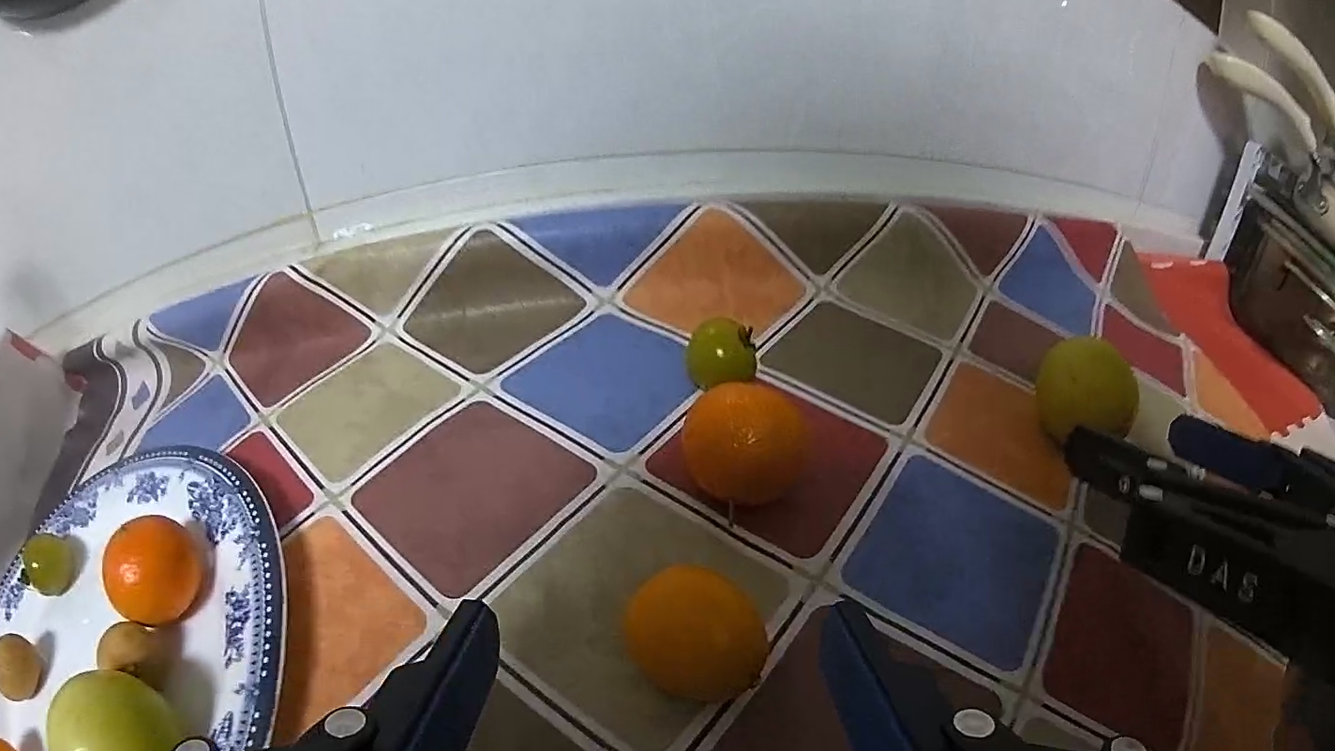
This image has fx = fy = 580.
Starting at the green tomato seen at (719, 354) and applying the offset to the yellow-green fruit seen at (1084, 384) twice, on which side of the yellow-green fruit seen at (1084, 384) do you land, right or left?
right
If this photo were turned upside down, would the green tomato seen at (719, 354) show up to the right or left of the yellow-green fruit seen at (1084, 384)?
right
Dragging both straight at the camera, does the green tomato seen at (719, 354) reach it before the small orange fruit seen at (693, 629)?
no
